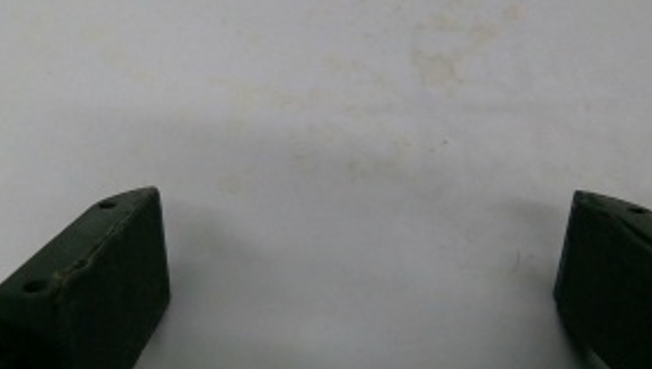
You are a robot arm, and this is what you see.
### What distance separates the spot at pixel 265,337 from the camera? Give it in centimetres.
10.0 centimetres

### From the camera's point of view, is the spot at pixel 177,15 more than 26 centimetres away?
nope

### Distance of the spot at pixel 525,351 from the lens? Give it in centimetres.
10.1 centimetres

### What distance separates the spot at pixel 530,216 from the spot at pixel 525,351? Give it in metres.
0.031 metres

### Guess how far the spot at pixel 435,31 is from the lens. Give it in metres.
0.142 metres

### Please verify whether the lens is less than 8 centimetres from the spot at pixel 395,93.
nope

